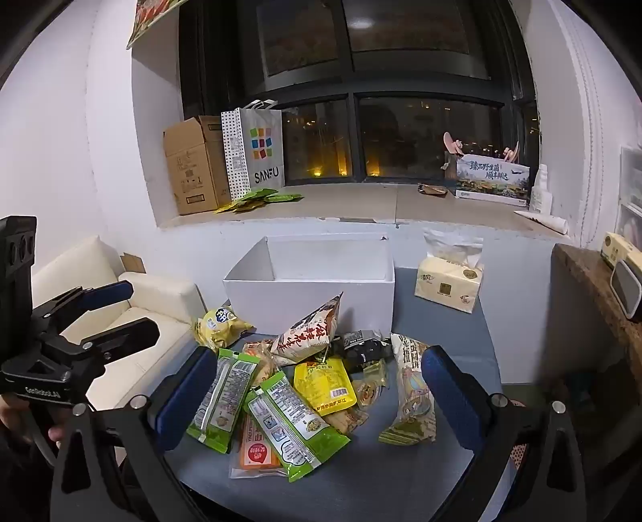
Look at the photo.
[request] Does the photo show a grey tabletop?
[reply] yes
